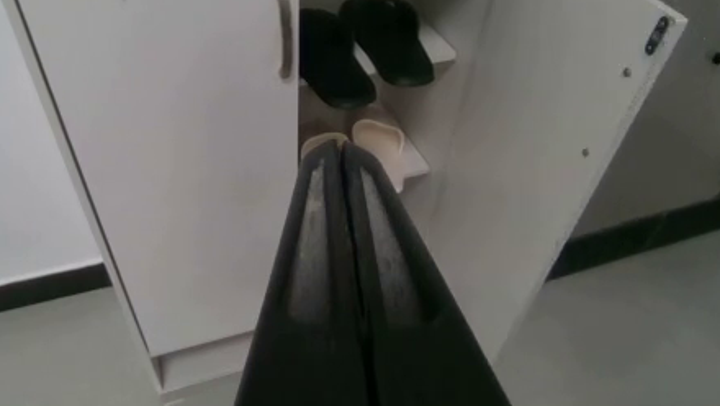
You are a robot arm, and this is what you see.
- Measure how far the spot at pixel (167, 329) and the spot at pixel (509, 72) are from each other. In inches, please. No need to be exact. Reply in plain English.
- The actual distance between the spot at pixel (167, 329) and the spot at pixel (509, 72) is close to 22in.
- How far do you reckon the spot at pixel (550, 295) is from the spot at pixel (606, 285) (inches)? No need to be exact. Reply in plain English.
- The distance of the spot at pixel (550, 295) from the spot at pixel (606, 285) is about 5in.
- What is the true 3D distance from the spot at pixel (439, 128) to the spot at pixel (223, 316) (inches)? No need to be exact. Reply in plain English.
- The 3D distance between the spot at pixel (439, 128) and the spot at pixel (223, 316) comes to 17in.
